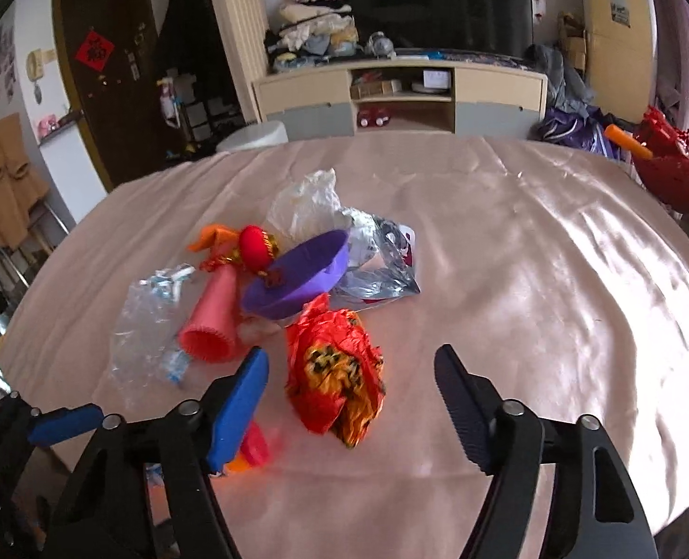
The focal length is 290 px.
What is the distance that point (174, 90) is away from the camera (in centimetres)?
149.1

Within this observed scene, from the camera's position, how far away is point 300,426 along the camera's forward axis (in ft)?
0.443

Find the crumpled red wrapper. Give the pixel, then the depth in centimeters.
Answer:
(336,374), 10.9 centimeters

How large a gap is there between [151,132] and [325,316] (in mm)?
2457

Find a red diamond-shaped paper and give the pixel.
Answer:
(96,52)

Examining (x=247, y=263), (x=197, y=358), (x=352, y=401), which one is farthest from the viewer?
(x=247, y=263)

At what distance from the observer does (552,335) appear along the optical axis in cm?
14.4

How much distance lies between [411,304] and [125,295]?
263mm

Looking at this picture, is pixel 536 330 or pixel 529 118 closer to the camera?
pixel 536 330

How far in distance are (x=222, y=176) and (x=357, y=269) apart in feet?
1.046

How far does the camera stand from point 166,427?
0.062m

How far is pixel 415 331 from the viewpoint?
0.166 meters

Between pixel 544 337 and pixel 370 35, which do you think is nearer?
pixel 544 337

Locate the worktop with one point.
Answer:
(538, 261)

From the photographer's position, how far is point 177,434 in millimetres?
60

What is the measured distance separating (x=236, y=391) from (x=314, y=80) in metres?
1.480

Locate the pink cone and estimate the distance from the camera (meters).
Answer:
(211, 322), 0.154 meters

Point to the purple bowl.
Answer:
(298,275)

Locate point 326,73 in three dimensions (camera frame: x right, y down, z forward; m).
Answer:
(-0.092, -0.992, 1.140)

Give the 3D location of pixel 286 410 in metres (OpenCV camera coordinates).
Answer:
(-0.031, 0.070, 0.142)

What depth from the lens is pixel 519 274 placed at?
18.3cm

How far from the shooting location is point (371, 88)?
4.009ft
